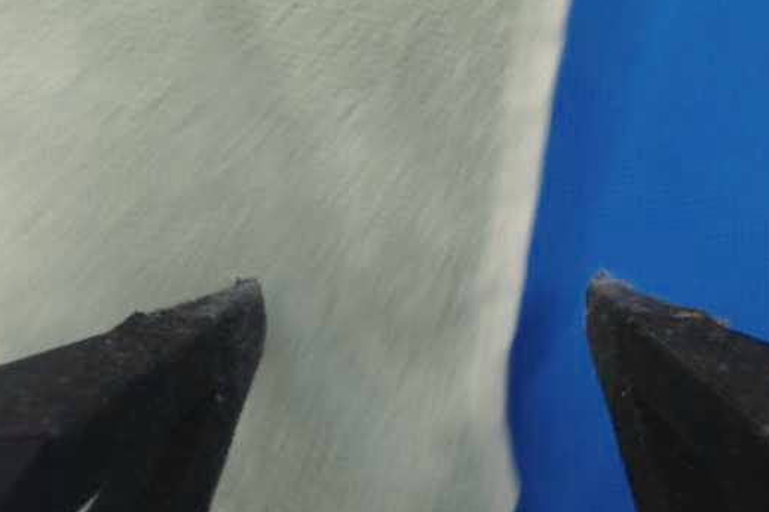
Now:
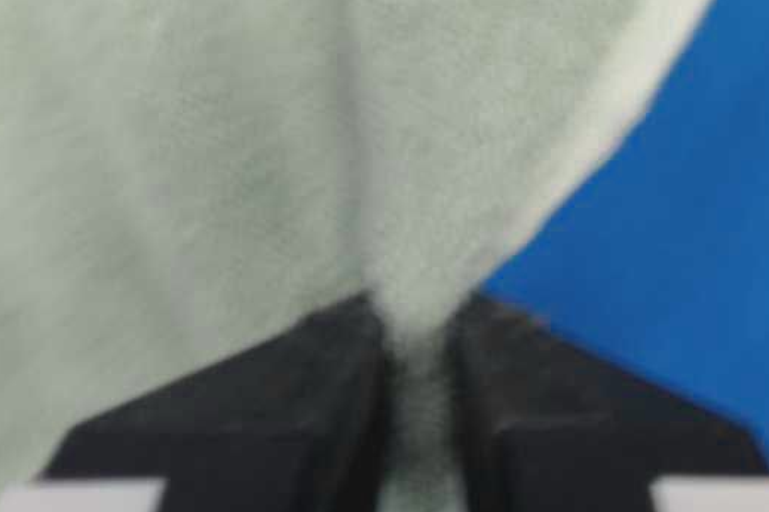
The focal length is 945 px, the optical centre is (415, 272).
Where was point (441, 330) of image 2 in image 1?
moved
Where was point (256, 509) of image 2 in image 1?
on the gripper
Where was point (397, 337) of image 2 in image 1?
moved
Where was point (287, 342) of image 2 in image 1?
on the gripper
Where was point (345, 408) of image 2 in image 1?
on the gripper
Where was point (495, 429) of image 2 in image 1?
on the gripper
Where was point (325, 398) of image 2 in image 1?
on the gripper
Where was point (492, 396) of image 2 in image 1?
on the gripper
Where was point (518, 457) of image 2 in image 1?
on the gripper
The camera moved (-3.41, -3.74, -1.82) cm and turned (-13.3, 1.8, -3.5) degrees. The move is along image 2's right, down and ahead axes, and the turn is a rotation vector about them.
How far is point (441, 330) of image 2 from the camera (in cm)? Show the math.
In image 1: it moved, so can't triangulate
Depth: about 13.7 cm
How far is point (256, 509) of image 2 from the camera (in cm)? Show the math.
In image 1: it moves with the camera, so can't triangulate
Depth: about 7.7 cm
